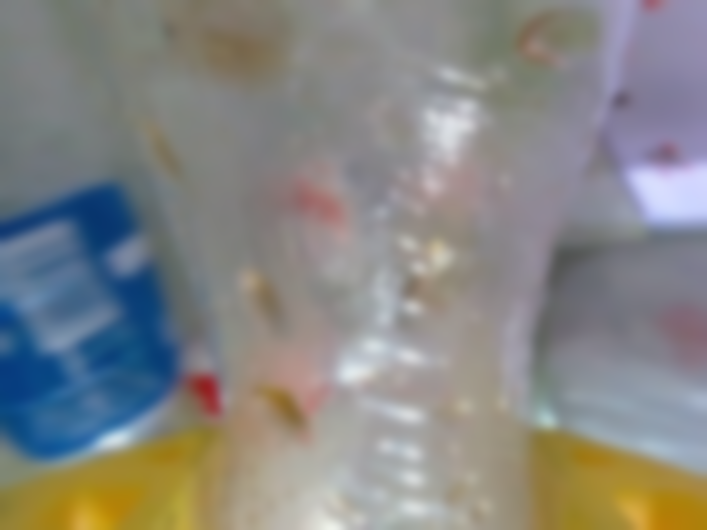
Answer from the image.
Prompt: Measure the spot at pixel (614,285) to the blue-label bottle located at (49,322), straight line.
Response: The distance is about 46 cm.

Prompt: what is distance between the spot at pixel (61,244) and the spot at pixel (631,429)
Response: Estimated: 45 cm.

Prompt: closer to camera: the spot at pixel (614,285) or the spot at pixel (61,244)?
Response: The spot at pixel (61,244), I think.

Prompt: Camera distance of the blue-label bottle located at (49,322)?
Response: Maybe 16 cm.

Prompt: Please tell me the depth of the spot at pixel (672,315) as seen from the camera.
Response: Its depth is about 43 cm.

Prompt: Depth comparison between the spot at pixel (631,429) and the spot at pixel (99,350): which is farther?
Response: The spot at pixel (631,429) is further.

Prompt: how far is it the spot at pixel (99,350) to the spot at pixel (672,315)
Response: My estimate is 43 cm.

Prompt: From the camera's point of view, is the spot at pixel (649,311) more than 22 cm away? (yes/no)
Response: yes

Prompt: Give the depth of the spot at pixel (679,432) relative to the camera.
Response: Its depth is about 42 cm.

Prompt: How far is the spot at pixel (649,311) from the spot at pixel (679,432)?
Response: Just about 10 cm.

